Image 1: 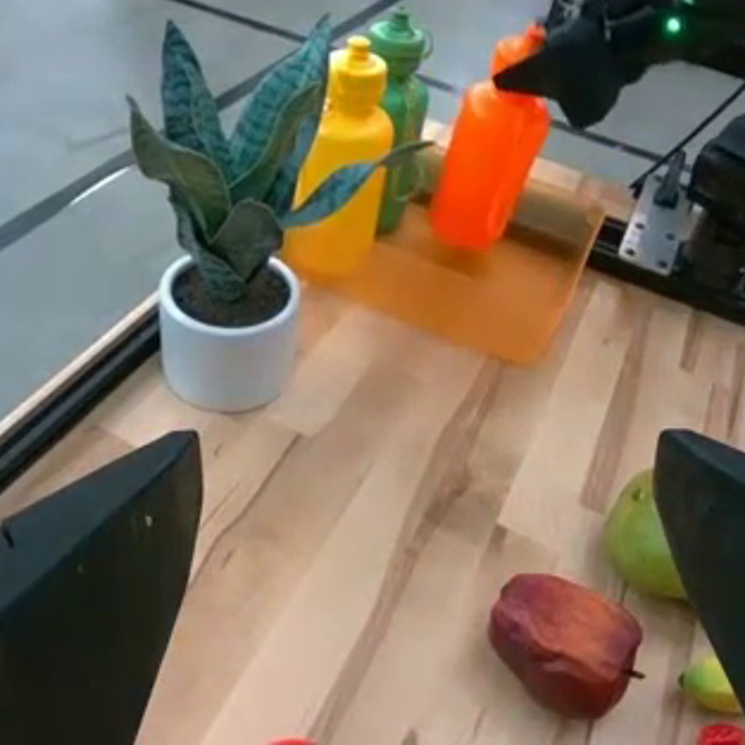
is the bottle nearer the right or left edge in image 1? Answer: right
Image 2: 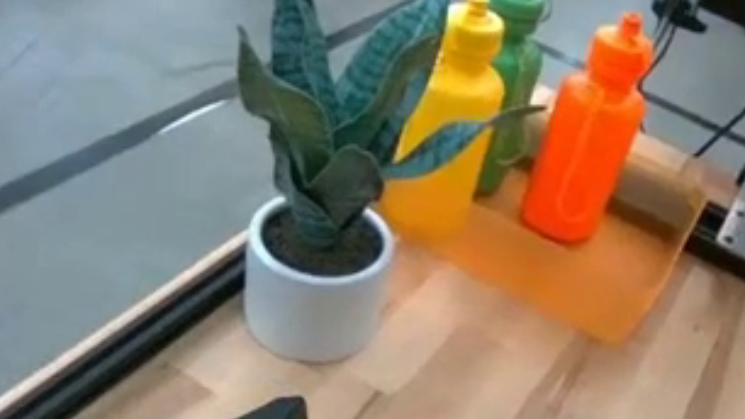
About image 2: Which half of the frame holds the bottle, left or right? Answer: right
